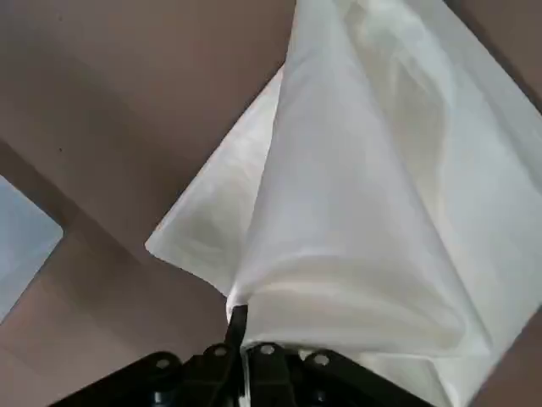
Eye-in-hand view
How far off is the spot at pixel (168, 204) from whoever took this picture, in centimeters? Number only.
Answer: 38.0
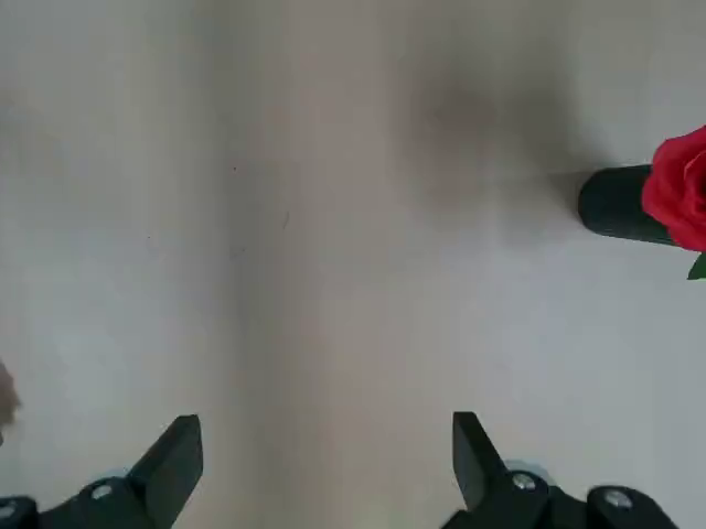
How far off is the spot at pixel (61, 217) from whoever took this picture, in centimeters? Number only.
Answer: 58.6
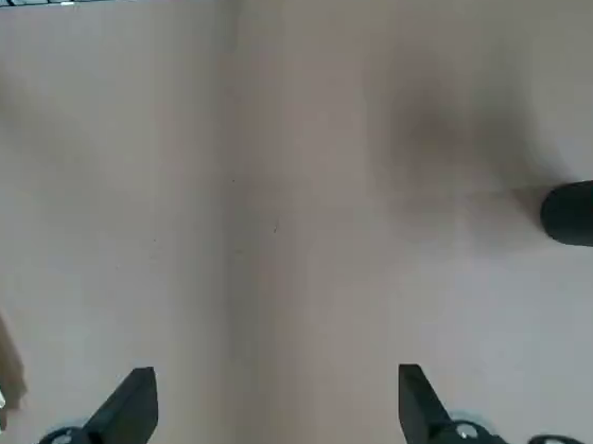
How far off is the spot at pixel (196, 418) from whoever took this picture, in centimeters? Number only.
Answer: 65.3
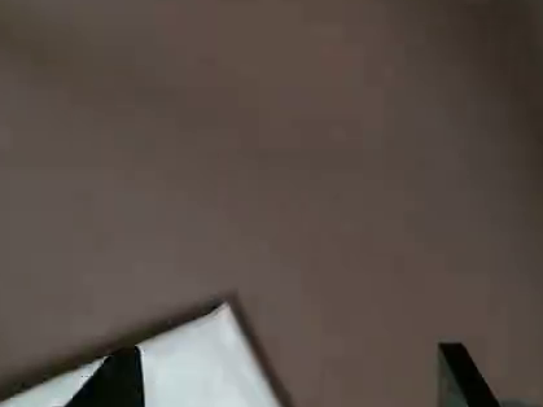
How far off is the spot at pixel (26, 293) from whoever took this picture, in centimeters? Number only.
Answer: 45.6
